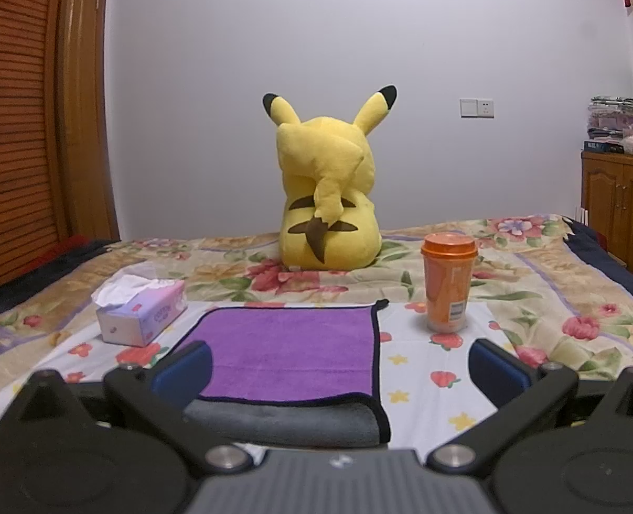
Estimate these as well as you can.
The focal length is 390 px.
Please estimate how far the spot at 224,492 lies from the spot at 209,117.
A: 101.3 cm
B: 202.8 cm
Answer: B
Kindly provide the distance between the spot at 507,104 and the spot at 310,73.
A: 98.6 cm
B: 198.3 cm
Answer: A
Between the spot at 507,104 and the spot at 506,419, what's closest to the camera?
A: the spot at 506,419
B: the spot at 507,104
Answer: A
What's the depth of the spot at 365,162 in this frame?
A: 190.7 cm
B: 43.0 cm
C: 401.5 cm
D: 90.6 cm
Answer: D
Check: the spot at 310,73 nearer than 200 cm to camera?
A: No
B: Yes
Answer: B
